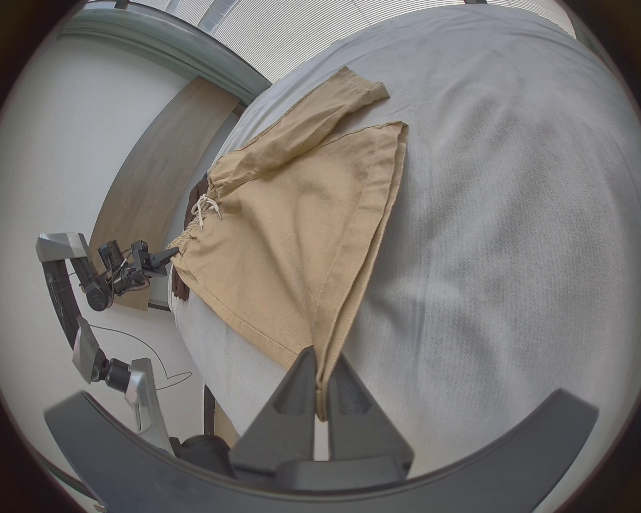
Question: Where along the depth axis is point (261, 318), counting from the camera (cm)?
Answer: 17.6 cm

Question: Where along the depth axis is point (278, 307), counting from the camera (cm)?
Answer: 16.9 cm

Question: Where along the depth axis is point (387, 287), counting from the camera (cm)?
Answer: 11.8 cm

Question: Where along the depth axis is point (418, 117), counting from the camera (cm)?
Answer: 13.2 cm

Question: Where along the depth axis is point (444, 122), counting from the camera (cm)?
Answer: 11.3 cm

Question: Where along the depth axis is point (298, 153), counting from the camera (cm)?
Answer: 21.7 cm

